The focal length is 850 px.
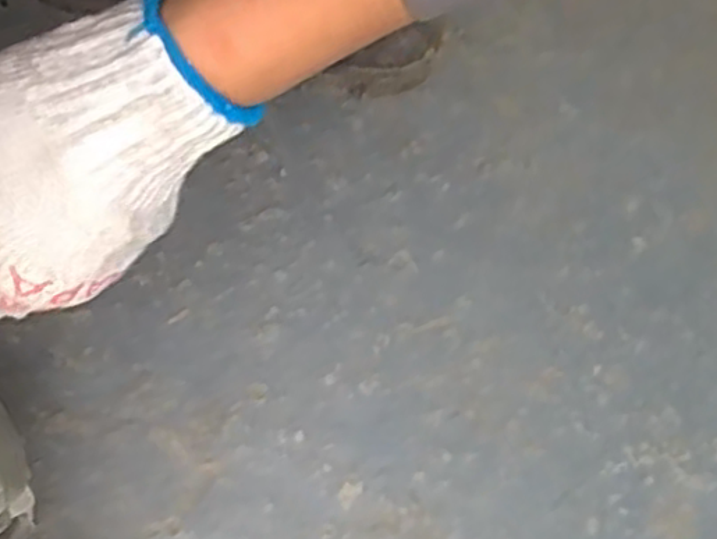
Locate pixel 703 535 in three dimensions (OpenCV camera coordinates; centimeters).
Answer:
(14.8, 11.4, 35.4)

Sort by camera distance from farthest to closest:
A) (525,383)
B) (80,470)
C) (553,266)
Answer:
(553,266)
(525,383)
(80,470)

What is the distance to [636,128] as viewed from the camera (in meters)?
0.501

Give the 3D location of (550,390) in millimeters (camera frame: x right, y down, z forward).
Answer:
(90, 57, 392)

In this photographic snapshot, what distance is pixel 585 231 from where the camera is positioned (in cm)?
45.5

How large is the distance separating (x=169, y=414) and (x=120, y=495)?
0.043 m

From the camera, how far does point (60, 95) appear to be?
25.7 cm

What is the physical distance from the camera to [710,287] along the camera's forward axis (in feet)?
1.416

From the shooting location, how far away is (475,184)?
46.8 cm

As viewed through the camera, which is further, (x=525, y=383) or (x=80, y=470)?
(x=525, y=383)

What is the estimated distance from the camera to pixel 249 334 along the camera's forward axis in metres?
0.403

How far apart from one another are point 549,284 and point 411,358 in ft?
0.276

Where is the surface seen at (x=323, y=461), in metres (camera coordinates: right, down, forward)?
(-0.015, 0.085, 0.365)

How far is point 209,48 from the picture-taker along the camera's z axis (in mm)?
254

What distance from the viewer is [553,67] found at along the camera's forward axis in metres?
0.531

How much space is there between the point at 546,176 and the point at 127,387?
250mm

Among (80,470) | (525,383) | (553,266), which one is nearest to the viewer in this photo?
(80,470)

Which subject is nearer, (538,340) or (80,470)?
(80,470)

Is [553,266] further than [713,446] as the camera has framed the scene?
Yes

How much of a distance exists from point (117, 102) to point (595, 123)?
12.69 inches

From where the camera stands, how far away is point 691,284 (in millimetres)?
432

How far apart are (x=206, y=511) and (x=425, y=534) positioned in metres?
0.094

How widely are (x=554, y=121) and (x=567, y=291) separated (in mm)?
121
